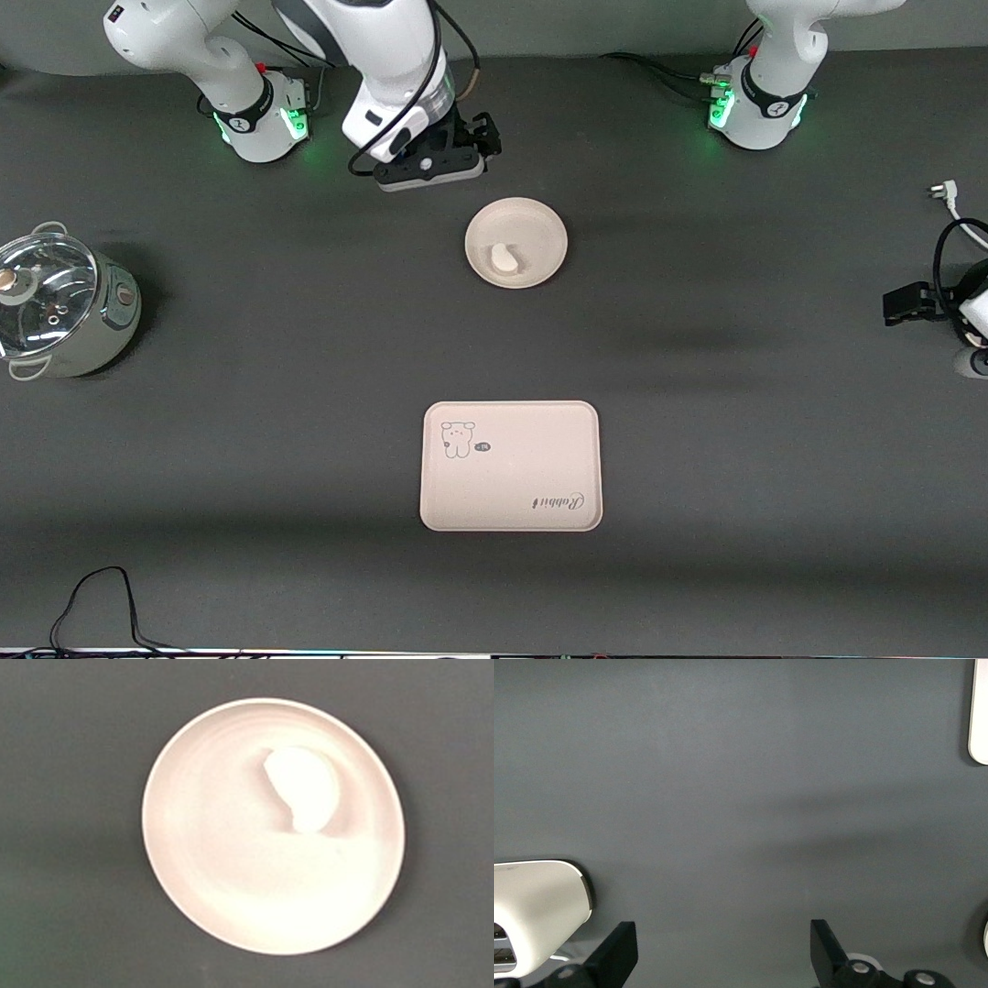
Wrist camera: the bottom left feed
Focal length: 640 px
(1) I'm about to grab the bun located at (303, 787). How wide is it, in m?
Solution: 0.045 m.
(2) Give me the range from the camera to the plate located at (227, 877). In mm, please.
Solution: 501 mm.
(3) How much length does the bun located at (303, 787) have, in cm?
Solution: 6.3 cm.
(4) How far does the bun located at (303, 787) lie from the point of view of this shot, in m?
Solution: 0.444 m.
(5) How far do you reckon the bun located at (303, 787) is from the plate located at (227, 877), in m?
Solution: 0.110 m.
